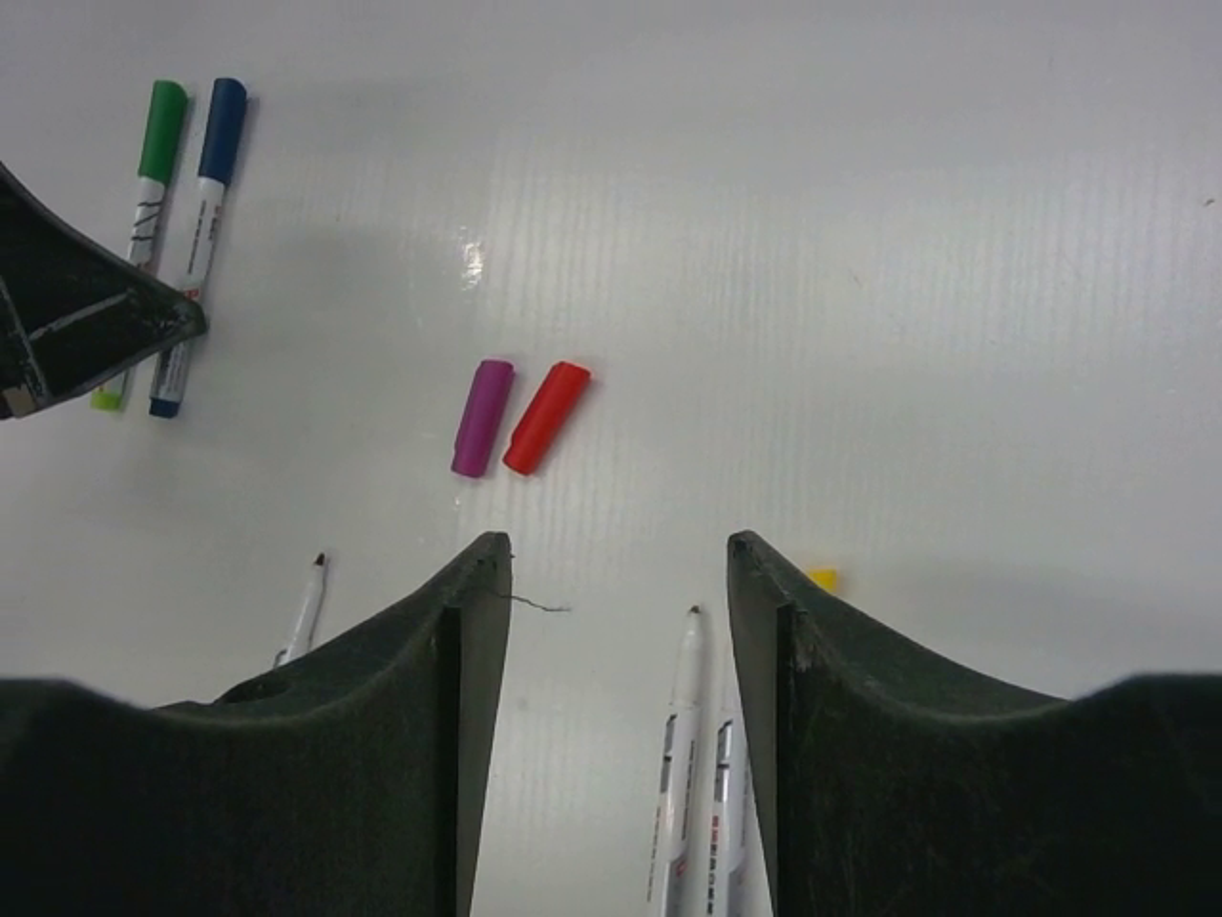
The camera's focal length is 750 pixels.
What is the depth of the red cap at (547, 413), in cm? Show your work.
Real size ≈ 4.2 cm
Opposite edges: (513, 471), (577, 365)
Apparent size = √((577 - 513)² + (471 - 365)²) = 124 px
Distance = focal length × real size / apparent size = 750 × 4.2 / 124 = 25.4 cm
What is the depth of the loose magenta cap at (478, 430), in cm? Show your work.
Real size ≈ 4.2 cm
Opposite edges: (464, 476), (500, 359)
Apparent size = √((500 - 464)² + (476 - 359)²) = 122 px
Distance = focal length × real size / apparent size = 750 × 4.2 / 122 = 25.8 cm
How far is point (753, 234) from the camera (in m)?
0.243
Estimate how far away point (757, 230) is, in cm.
24.3
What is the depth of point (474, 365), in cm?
27.0
